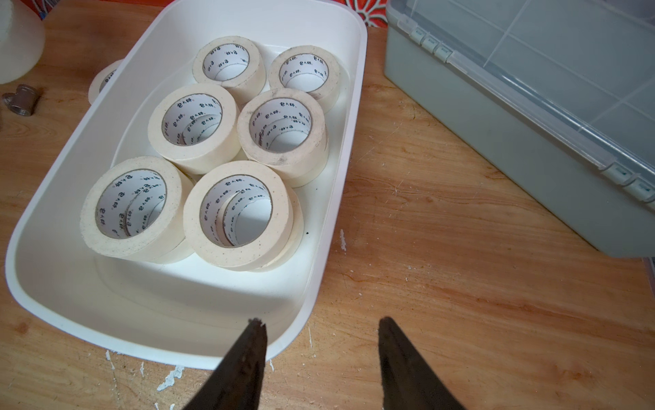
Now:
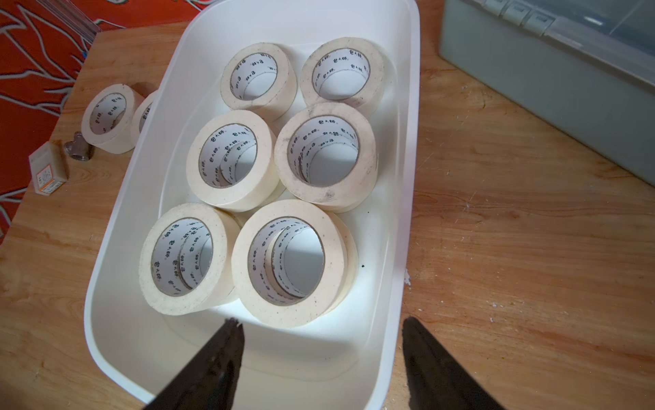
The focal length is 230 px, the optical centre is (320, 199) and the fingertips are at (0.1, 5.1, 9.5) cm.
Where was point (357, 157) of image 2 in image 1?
[309, 132]
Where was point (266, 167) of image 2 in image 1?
[228, 132]
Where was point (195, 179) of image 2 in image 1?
[156, 136]
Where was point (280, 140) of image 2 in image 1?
[244, 112]
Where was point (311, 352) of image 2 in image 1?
[251, 307]
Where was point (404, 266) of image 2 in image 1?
[335, 221]
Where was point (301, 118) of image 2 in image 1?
[265, 97]
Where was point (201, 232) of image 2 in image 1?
[153, 192]
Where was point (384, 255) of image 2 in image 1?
[324, 219]
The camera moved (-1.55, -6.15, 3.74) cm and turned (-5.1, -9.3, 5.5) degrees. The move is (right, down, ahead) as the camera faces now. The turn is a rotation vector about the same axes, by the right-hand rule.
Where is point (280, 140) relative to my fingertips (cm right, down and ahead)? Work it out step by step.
In image 1: (244, 112)
Lens distortion: small, but non-square pixels can throw off triangulation
Depth ~ 26.7 cm
Right of the camera ~ -4.7 cm
Down from the camera ~ -6.4 cm
Offset = (right, down, depth) - fingertips = (-4.7, -6.4, 26.7) - (0.1, 5.1, 9.5) = (-4.8, -11.5, 17.2) cm
Would the fingertips close on that exact spot? no
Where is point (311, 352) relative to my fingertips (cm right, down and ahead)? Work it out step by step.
In image 1: (251, 307)
Lens distortion: small
Corrected for the turn = (251, 307) rotated by (5.1, 9.3, -5.5) degrees = (301, 284)
Shift in y = 284 - 352 = -68 px
Pixels from centre = 284 - 199 = 85 px
Depth = (focal length * move down - pixels from centre * move ahead) / shift = (230 * (-6.15) - 85 * 3.74) / (-68) = (-1414.5 - 317.9) / (-68) = -1732.4 / (-68) = 25.5 cm
Right of the camera ~ -1.0 cm
Down from the camera ~ 15.9 cm
Offset = (right, down, depth) - fingertips = (-1.0, 15.9, 25.5) - (0.1, 5.1, 9.5) = (-1.1, 10.8, 16.0) cm
Would the fingertips close on that exact spot? no
